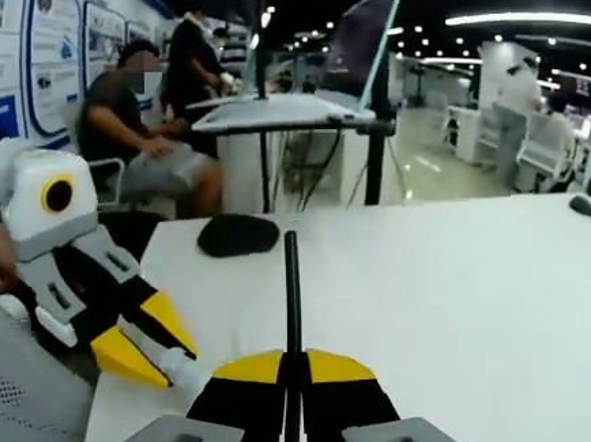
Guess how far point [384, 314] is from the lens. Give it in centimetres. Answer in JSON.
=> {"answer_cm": 25.5}
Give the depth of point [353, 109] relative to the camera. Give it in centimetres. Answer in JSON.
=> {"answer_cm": 41.2}
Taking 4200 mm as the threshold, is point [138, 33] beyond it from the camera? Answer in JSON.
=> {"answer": false}
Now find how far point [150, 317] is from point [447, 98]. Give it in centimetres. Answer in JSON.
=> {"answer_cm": 528.6}
